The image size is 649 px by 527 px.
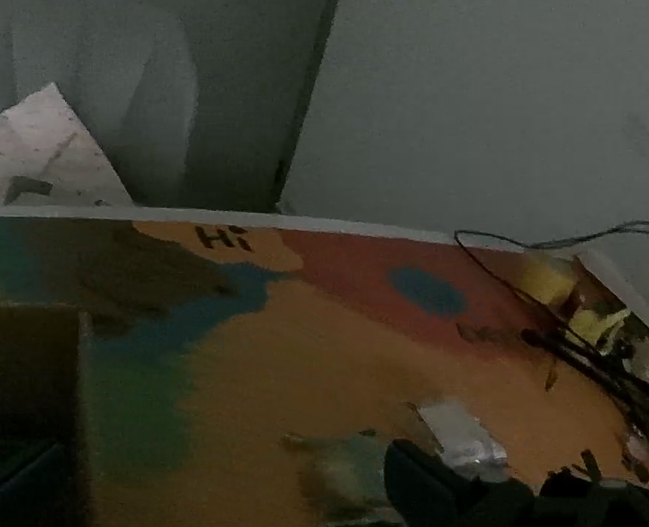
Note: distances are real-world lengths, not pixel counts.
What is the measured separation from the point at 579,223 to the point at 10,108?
111.3 cm

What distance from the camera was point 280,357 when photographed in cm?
40.3

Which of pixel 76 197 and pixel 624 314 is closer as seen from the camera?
pixel 624 314

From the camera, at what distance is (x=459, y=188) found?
1375mm

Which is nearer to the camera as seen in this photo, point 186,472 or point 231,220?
point 186,472

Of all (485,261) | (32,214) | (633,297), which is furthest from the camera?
(633,297)

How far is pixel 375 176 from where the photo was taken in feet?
5.555

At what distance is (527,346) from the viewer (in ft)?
1.809

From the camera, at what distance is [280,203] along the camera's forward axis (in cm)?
225.9

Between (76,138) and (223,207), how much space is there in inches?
50.23

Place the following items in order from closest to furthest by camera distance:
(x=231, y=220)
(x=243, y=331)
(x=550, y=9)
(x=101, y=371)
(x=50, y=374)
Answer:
(x=50, y=374)
(x=101, y=371)
(x=243, y=331)
(x=231, y=220)
(x=550, y=9)

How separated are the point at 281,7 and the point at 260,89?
1.059 ft

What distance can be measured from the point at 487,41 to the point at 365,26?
0.594 metres

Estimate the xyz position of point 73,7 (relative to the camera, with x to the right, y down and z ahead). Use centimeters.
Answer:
(-46.2, -51.7, 91.4)

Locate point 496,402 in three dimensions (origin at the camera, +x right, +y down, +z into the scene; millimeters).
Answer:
(151, 114, 446)

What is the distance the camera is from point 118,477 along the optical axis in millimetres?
265

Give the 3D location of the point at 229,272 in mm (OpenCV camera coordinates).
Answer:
(-84, 8, 482)

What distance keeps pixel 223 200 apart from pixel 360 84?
0.753 metres

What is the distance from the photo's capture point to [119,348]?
13.91 inches

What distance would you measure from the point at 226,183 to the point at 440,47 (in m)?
1.052

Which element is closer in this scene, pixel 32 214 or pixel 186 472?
pixel 186 472

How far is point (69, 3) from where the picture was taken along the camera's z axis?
91.0cm

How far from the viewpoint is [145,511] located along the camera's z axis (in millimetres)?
253
